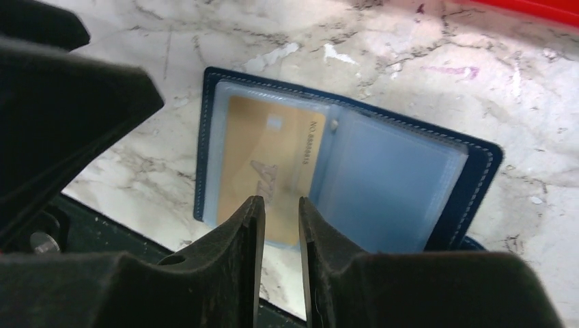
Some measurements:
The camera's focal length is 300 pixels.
Query: Taking the gold card at column 274, row 131 as the reference point, is the card holder at column 392, row 174 to the right or to the left in the picture?
Result: Right
Query: Moving 1 centimeter along the pointing direction, do the gripper's fingertips overshoot the card holder at column 392, row 174? Yes or no?
Result: No
